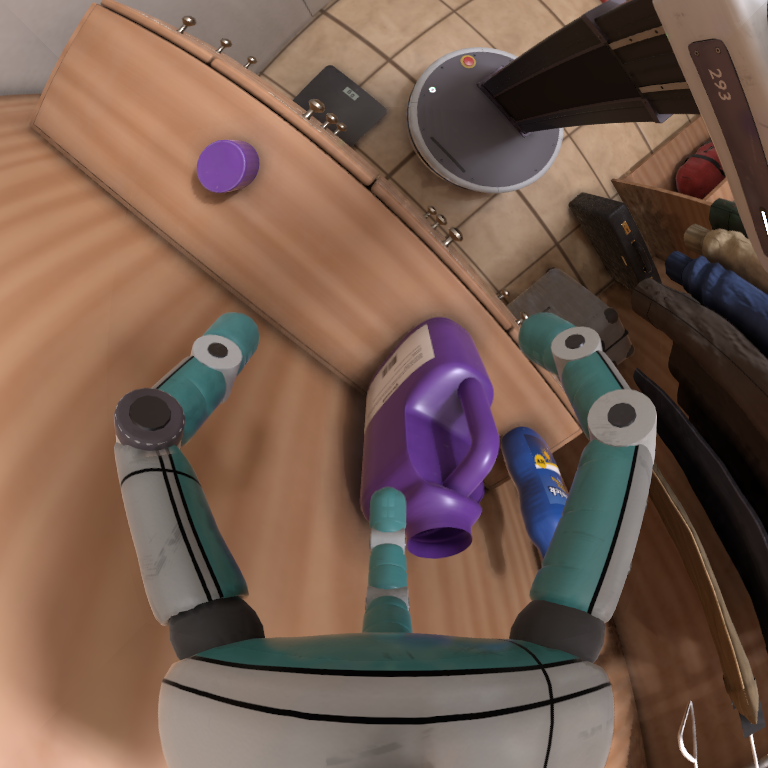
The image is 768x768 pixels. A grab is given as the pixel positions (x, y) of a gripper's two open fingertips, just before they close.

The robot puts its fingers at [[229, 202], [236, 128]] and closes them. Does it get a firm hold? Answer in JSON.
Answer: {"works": true}

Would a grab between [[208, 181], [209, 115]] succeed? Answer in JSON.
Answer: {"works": false, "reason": "finger_hits_object"}

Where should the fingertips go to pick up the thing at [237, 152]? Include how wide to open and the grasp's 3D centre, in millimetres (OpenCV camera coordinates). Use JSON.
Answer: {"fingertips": [[232, 199], [233, 131]], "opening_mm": 77, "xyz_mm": [-161, -232, 302]}

